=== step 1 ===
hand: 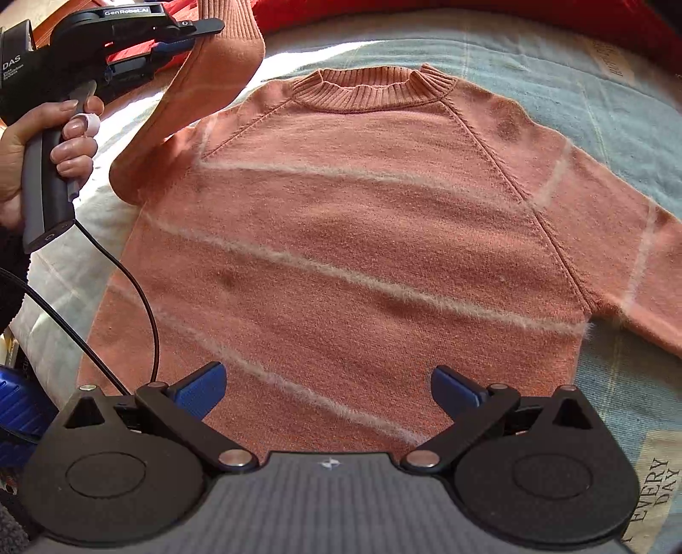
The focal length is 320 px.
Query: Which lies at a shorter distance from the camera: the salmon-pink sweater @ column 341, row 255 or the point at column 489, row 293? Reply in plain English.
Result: The nearer one is the point at column 489, row 293.
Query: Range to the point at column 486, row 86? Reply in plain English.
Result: It's roughly 10.4 in from the lens.
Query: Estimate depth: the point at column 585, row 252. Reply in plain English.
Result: Close to 7.1 in.
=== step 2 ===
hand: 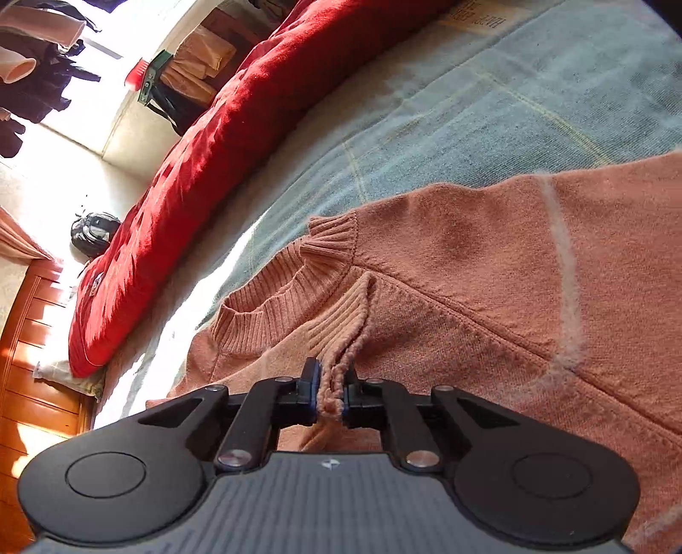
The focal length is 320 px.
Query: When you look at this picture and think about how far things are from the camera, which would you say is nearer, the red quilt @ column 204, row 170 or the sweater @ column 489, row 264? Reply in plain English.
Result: Looks like the sweater.
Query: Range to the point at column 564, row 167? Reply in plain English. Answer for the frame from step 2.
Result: Estimated at 5.6 in.
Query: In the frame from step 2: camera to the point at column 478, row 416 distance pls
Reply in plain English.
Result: Its depth is about 2.9 in.
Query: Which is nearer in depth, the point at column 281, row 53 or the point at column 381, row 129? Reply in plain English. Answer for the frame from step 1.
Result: The point at column 381, row 129, it seems.
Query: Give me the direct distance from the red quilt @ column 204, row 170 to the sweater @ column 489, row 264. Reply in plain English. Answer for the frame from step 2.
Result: 17.3 in
